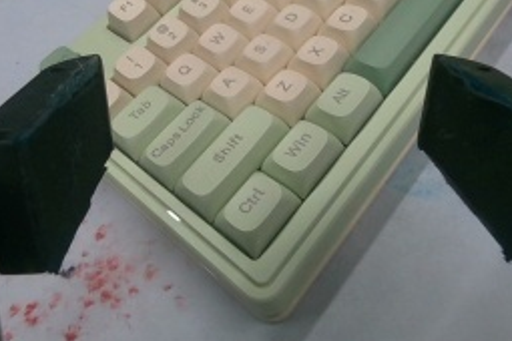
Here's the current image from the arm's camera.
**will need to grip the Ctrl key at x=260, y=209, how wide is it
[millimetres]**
21

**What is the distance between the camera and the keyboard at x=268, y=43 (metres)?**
0.166

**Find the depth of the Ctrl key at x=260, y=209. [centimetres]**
12.9

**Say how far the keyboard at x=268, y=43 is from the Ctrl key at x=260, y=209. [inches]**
2.6

